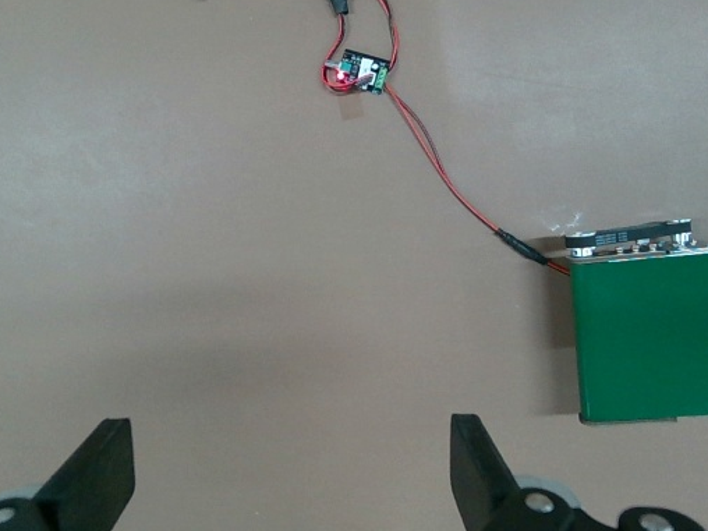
[request] Estimate the small circuit board at (357,64)'s real width, not how big it looks in the image. (in meters) Tell me briefly.
[reply] Probably around 0.035 m.
